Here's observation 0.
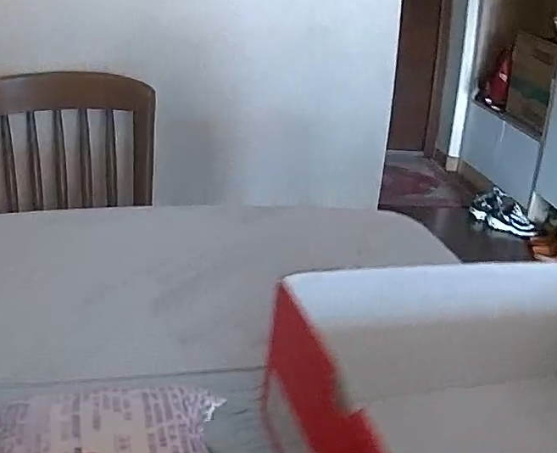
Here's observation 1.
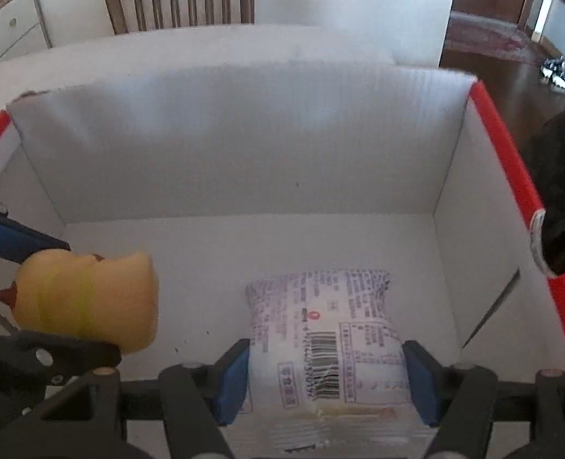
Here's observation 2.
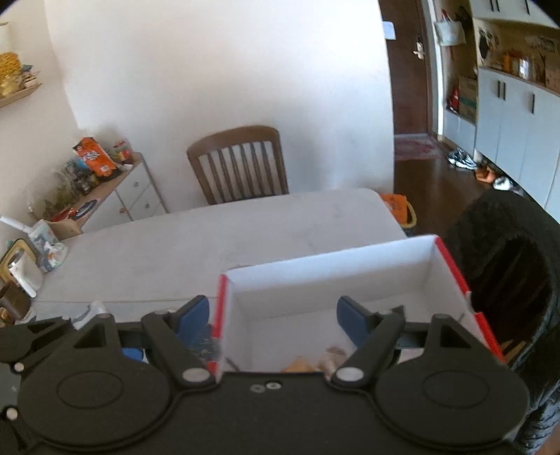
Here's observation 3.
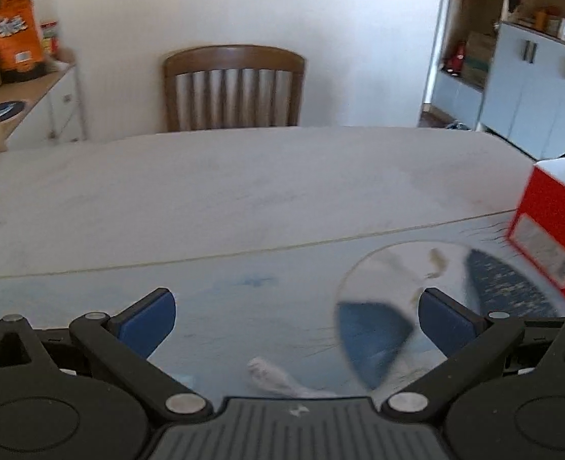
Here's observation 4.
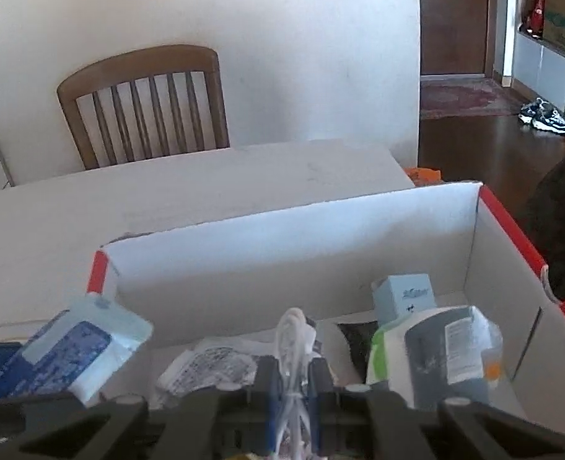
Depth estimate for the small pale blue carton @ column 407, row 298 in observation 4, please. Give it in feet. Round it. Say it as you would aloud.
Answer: One foot.
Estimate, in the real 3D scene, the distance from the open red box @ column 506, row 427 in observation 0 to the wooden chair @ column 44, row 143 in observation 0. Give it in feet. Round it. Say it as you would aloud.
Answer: Four feet.
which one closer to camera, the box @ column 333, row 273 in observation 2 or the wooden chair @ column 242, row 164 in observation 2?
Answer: The box.
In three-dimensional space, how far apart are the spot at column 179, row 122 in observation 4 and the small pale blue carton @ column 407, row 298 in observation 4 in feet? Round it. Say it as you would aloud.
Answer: Four feet.
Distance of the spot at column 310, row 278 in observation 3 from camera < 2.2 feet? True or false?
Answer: True.
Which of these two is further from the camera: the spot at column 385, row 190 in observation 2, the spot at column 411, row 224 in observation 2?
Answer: The spot at column 385, row 190 in observation 2.
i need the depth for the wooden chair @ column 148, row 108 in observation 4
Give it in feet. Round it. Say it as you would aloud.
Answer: Four feet.
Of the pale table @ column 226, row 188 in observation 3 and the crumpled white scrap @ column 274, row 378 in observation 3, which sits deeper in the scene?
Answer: The pale table.
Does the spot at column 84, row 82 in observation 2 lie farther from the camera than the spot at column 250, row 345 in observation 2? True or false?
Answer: True.
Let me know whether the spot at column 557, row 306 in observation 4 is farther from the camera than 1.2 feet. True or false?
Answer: False.
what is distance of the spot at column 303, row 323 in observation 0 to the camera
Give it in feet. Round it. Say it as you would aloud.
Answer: One foot.
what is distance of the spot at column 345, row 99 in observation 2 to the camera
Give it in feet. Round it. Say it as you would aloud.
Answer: Three feet.
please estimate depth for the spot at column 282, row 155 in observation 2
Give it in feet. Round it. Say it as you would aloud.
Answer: Four feet.
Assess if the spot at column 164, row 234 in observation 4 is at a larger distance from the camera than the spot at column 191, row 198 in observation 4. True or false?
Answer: False.
